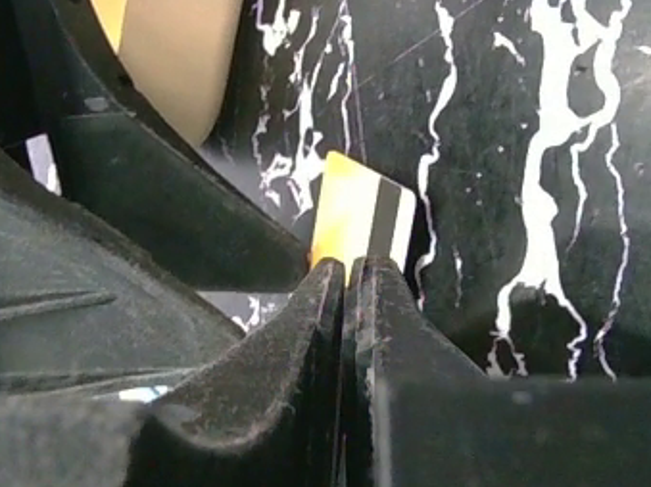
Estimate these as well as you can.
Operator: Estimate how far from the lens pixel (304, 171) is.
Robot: 23.1cm.
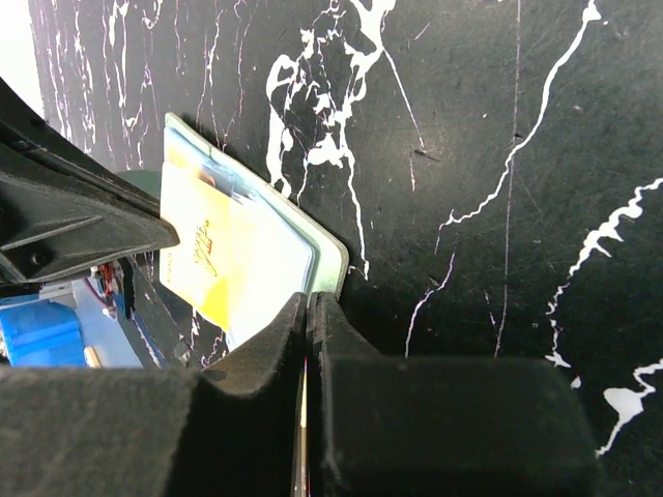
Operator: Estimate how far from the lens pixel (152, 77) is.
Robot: 25.3cm.
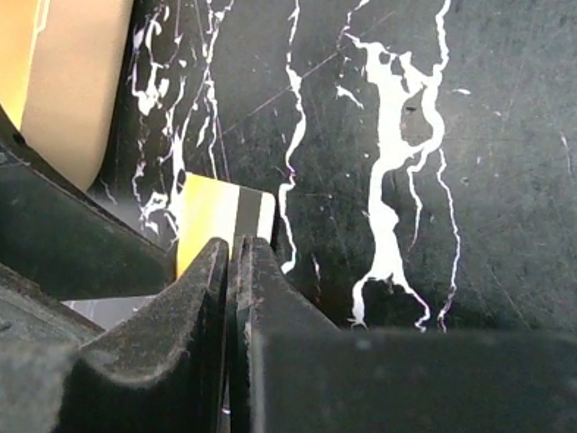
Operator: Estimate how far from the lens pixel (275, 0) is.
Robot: 18.2cm.
